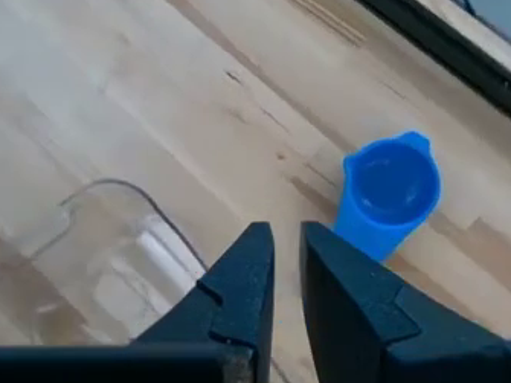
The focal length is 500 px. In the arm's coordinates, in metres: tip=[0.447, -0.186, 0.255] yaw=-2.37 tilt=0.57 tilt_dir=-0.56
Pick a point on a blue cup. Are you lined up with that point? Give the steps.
Blue cup: at (391, 191)
Going straight down, the gripper lands at: (312, 251)
Offset right in the picture ≈ 0.056 m
Offset up in the picture ≈ 0.040 m
Picture right, in the arm's axes = (cos(yaw), sin(yaw)) = (cos(-2.37), sin(-2.37)) = (-0.717, -0.697)
Picture up, in the arm's axes = (-sin(yaw), cos(yaw)) = (0.697, -0.717)
Move = offset right × picture right + offset up × picture up = 0.056 × (-0.717, -0.697) + 0.040 × (0.697, -0.717) = (-0.012, -0.068) m
Target = tip + move = (0.447, -0.186) + (-0.012, -0.068) = (0.435, -0.254) m
Distance to move = √((-0.012)² + (-0.068)²) = 0.069 m
Lined up (within 0.02 m)? 0.069 ≥ 0.02, so no
